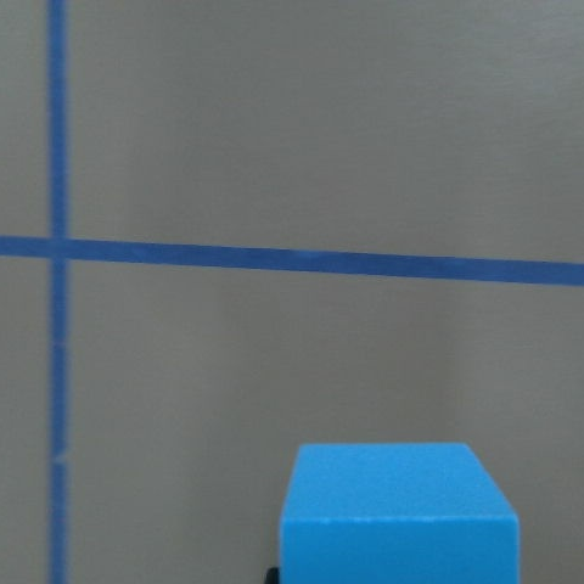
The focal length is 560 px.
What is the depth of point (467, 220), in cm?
25.2
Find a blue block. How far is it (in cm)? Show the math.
Position in the image: (377, 514)
Edge pixels: (282, 513), (514, 513)
Apparent size = 514 − 282 = 232 px
Real size ≈ 4.7 cm
Distance = focal length × real size ÷ apparent size = 560 × 4.7 ÷ 232 = 11.3 cm
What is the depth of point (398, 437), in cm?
26.0
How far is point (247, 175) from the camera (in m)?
0.265
